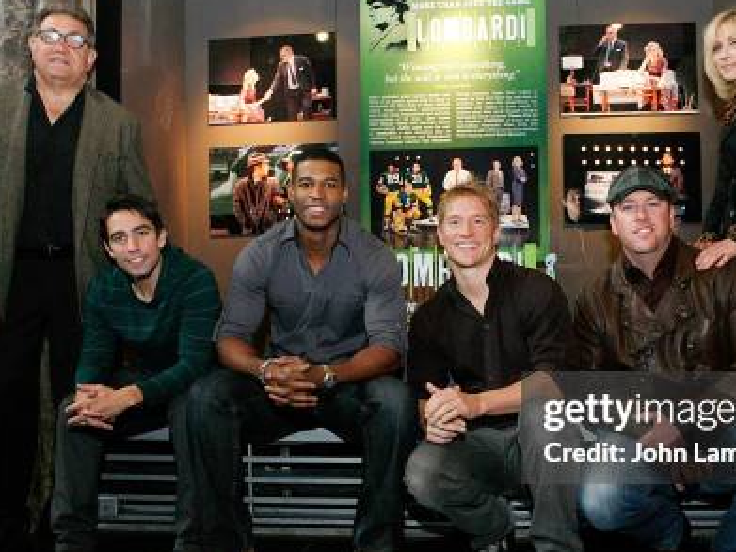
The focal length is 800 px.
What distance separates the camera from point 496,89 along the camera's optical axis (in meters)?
4.44

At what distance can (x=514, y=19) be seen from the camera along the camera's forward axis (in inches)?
173

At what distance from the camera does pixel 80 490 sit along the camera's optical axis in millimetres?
2516

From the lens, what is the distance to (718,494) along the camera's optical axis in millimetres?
2259

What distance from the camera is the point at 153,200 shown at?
2908 mm

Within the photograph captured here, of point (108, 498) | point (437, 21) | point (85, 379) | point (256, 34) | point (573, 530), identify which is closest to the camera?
point (573, 530)

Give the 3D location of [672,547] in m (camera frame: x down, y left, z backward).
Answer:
(0.84, -0.95, -2.42)

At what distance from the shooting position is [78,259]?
281 centimetres

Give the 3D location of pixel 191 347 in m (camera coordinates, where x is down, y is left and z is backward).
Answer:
(0.23, 0.56, -2.60)

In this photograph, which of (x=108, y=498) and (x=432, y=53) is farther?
(x=432, y=53)

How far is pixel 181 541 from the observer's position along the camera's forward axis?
243cm

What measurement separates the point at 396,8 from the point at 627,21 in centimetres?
146

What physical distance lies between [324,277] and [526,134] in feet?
7.28

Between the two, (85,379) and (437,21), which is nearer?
(85,379)

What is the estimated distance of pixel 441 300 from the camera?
2.47 meters

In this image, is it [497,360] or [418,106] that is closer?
[497,360]

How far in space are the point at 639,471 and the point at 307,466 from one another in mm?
1297

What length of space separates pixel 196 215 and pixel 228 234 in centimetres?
26

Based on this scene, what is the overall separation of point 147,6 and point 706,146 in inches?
132

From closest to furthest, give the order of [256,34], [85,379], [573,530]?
[573,530] < [85,379] < [256,34]

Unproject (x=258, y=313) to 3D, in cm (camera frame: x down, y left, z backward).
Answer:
(12, 36, -267)

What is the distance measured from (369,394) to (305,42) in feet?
10.6

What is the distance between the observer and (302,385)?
2.41 metres
